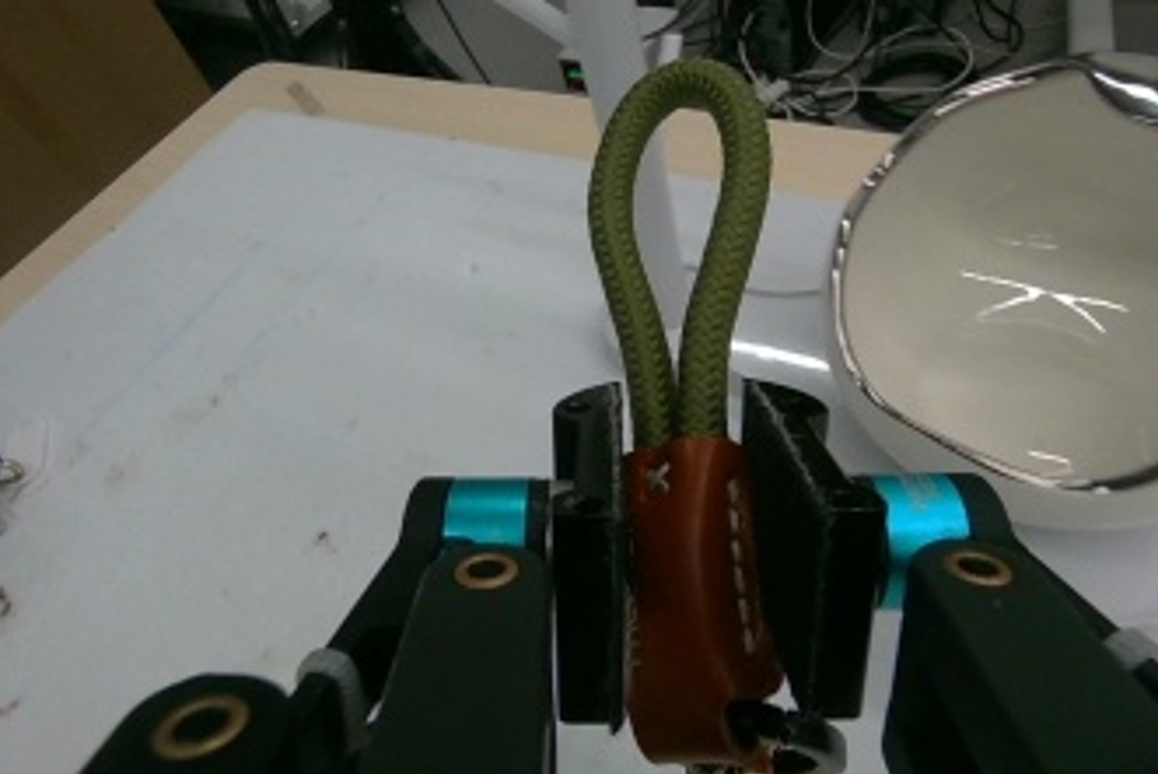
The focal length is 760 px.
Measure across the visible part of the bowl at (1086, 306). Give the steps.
Actual span ≈ 12.7 cm
Edge pixels: (1088, 57), (1088, 527)
Span in the image = 527 - 57 = 470 px
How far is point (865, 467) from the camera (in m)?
0.27
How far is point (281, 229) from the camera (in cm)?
44.9
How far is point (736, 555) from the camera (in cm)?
9.1
